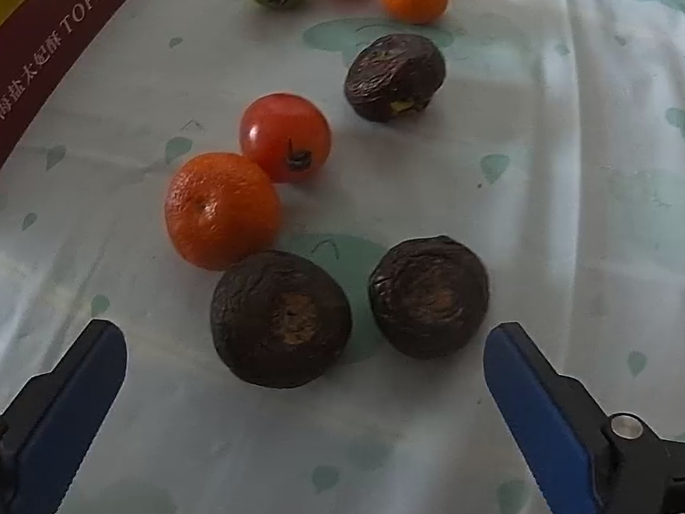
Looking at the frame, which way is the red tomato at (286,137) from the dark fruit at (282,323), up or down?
up
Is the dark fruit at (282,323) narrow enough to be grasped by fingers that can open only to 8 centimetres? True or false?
true
